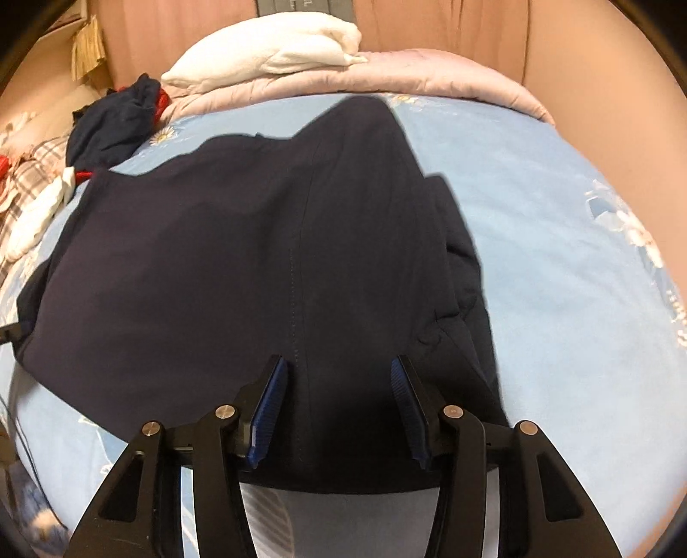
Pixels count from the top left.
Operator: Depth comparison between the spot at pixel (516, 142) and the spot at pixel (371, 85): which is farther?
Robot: the spot at pixel (371, 85)
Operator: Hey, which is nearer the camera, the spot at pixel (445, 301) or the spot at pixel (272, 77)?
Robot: the spot at pixel (445, 301)
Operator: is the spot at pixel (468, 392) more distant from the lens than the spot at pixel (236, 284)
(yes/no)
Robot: no
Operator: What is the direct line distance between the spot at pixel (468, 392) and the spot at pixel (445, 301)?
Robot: about 0.052 m
